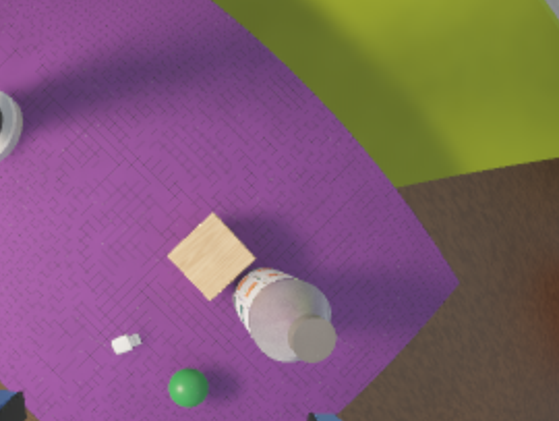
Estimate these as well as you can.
The Euclidean distance from the bottle at (282, 314) to the plug at (127, 343) measures 200 millimetres.
The Euclidean distance from the ball at (189, 386) to pixel (208, 25) measures 404 millimetres.
The Euclidean distance from pixel (456, 36) to the cube at (212, 256) measures 527 millimetres.
The Euclidean distance from pixel (417, 339) to pixel (263, 417) measures 906 millimetres.
The Euclidean distance from pixel (547, 235) to pixel (121, 347) measures 1649 millimetres.
Measured from the camera, the farther of the bottle at (282, 314) and the cube at (212, 256) is the cube.
